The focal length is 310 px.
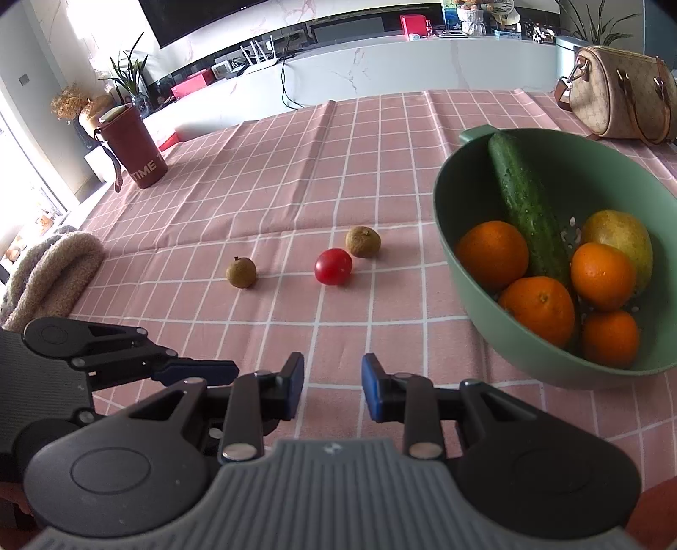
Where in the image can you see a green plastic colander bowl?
[466,271]

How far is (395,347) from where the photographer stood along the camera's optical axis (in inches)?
7.88

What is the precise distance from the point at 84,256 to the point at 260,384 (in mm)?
433

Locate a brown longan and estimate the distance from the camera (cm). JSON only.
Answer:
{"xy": [363, 241], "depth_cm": 23.5}

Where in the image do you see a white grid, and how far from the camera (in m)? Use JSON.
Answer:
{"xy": [296, 178], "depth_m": 0.349}

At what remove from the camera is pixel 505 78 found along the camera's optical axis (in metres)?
1.20

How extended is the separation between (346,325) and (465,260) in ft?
0.32

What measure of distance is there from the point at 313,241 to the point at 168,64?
2.13 m

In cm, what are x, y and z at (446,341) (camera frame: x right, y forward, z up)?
(7.2, 19.2, -3.6)

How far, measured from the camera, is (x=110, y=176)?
187.9 centimetres

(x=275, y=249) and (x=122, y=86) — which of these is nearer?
(x=275, y=249)

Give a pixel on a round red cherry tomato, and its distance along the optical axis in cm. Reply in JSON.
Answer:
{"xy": [333, 265], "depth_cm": 23.1}

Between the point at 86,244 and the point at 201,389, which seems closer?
the point at 201,389

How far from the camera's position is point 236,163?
1.406 ft

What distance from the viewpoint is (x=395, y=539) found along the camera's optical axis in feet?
0.12

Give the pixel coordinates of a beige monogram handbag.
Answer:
(618, 97)

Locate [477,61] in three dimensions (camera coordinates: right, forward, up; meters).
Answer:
(0.719, 1.174, 1.117)

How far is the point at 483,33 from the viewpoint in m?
1.11

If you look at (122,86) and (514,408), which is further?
(122,86)

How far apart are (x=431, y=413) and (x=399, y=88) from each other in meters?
1.70

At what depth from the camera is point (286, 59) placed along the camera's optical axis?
4.448 feet

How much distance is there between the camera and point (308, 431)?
18.1 cm
